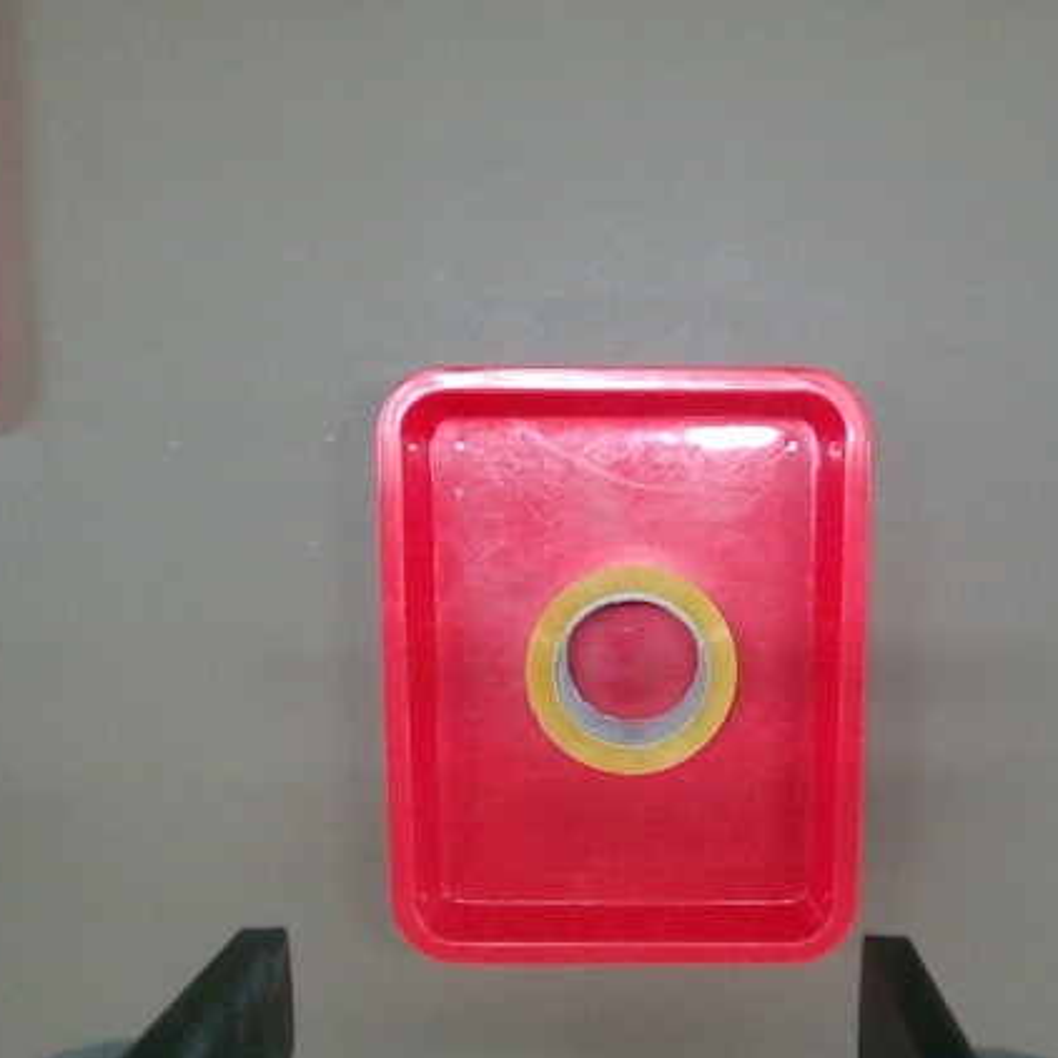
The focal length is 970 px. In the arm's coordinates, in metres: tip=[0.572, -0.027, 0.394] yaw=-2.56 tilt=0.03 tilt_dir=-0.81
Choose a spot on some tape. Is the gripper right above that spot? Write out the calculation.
Tape: at (633, 673)
Spot straight below the gripper: (630, 652)
Gap right in the image ≈ 0.001 m
Gap up in the image ≈ -0.013 m
Image right, in the arm's axes = (cos(yaw), sin(yaw)) = (cos(-2.56), sin(-2.56)) = (-0.836, -0.549)
Image up, in the arm's axes = (-sin(yaw), cos(yaw)) = (0.549, -0.836)
Move = gap right · image right + gap up · image up = 0.001 · (-0.836, -0.549) + (-0.013) · (0.549, -0.836) = (-0.008, 0.010) m
New position = tip + move = (0.572, -0.027) + (-0.008, 0.010) = (0.564, -0.017) m
Length of the move = √((-0.008)² + 0.010²) = 0.013 m
Lined up (within 0.02 m)? 0.013 < 0.02, so yes
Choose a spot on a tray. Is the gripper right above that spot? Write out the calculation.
Tray: at (442, 828)
Spot straight below the gripper: (630, 652)
Gap right in the image ≈ -0.112 m
Gap up in the image ≈ -0.103 m
Image right, in the arm's axes = (cos(yaw), sin(yaw)) = (cos(-2.56), sin(-2.56)) = (-0.836, -0.549)
Image up, in the arm's axes = (-sin(yaw), cos(yaw)) = (0.549, -0.836)
Move = gap right · image right + gap up · image up = -0.112 · (-0.836, -0.549) + (-0.103) · (0.549, -0.836) = (0.037, 0.148) m
New position = tip + move = (0.572, -0.027) + (0.037, 0.148) = (0.609, 0.121) m
Length of the move = √(0.037² + 0.148²) = 0.153 m
Lined up (within 0.02 m)? 0.153 ≥ 0.02, so no
